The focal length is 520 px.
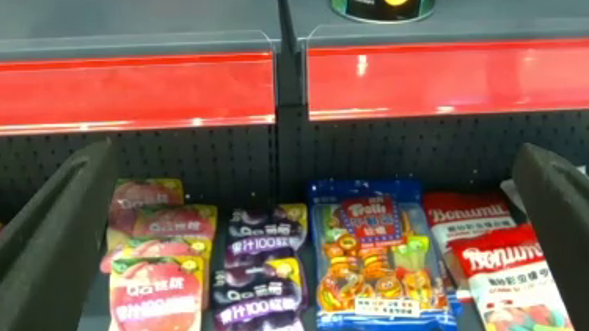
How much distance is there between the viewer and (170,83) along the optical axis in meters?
0.28

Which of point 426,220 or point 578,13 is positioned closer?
point 578,13

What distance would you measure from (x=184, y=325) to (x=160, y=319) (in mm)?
28

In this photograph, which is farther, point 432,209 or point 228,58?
point 432,209

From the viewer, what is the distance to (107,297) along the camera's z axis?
62.1cm

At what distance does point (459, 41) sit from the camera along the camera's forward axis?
0.945 feet

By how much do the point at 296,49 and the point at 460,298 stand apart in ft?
1.48

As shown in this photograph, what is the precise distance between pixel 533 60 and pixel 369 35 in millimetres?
93

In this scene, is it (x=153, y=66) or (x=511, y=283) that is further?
(x=511, y=283)

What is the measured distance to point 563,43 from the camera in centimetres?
29.2

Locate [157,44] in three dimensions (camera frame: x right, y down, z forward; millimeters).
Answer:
(-74, -65, 279)

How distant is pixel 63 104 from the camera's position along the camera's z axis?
11.14 inches

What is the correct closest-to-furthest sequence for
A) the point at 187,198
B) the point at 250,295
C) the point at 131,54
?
the point at 131,54
the point at 250,295
the point at 187,198

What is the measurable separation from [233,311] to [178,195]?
201 mm

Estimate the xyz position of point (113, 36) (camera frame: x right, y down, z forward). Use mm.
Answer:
(-101, -72, 288)

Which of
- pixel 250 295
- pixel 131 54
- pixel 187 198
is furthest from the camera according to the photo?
pixel 187 198

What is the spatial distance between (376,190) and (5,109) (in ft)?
1.70

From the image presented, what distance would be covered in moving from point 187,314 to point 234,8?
0.38 metres

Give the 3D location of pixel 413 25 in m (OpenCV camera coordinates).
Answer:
(0.069, -0.080, 0.298)

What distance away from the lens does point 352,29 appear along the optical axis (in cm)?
29.6

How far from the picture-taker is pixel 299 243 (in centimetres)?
66.3

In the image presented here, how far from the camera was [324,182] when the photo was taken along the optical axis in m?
0.72

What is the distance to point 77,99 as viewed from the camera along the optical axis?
0.28m
